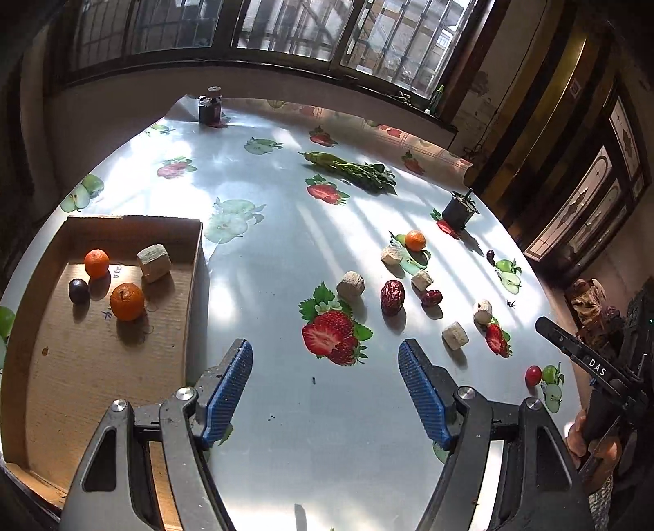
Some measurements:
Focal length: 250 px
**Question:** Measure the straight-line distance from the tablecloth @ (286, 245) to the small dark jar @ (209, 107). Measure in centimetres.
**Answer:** about 45.5 cm

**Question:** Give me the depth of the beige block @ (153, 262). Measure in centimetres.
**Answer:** about 19.9 cm

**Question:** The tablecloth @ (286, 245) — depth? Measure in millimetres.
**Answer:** about 302 mm

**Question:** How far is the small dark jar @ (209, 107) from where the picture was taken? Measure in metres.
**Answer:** about 0.452 m

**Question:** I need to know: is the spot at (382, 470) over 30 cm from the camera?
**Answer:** no

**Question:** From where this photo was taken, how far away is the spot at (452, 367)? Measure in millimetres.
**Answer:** about 258 mm

